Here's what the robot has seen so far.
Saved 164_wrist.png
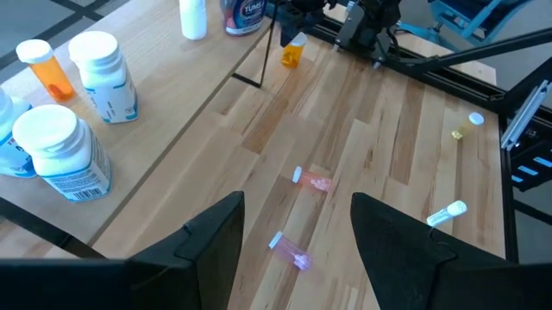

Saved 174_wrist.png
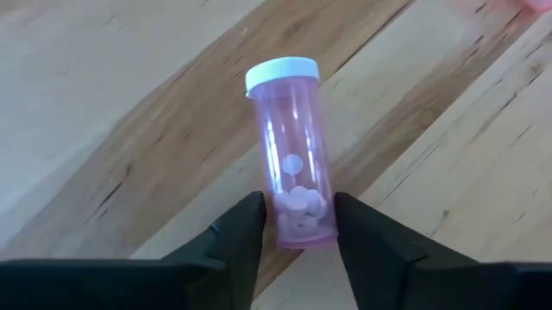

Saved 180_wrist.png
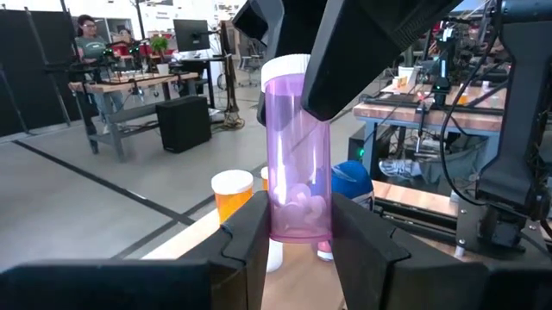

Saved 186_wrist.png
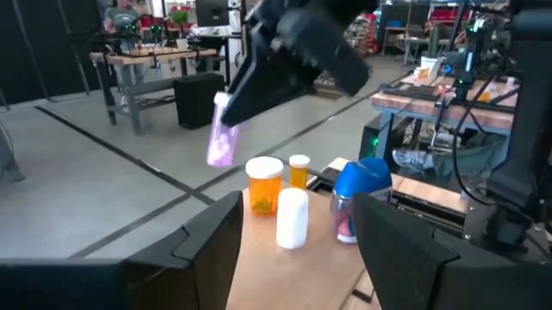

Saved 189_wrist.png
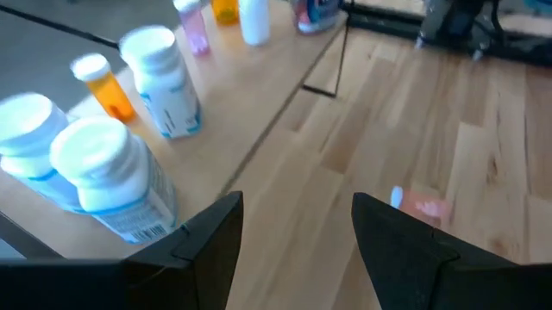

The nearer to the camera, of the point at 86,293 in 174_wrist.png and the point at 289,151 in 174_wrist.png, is the point at 86,293 in 174_wrist.png.
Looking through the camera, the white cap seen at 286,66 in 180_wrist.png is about 3.9 inches away.
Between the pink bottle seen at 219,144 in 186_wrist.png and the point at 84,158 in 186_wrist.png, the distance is 111.4 inches.
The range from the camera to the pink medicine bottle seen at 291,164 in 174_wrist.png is 3.8 inches.
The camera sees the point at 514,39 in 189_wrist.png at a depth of 20.4 inches.
